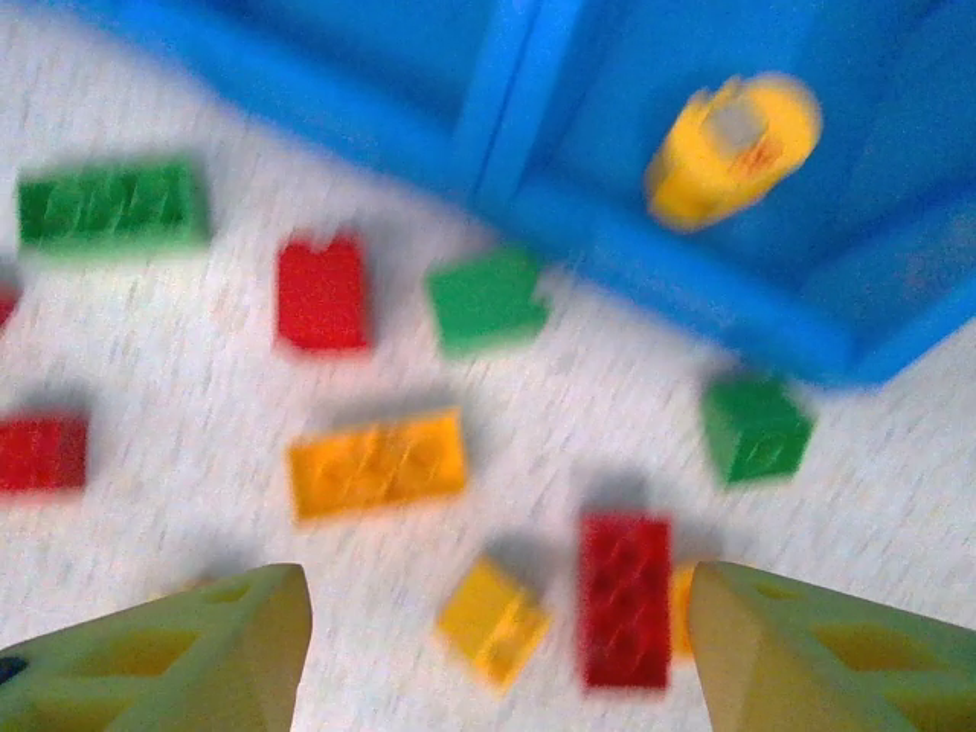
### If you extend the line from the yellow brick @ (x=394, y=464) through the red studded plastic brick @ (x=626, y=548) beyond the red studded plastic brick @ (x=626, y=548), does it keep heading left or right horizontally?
Right.

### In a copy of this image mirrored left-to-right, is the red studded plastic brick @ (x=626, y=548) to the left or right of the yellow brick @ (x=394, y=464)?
Left.

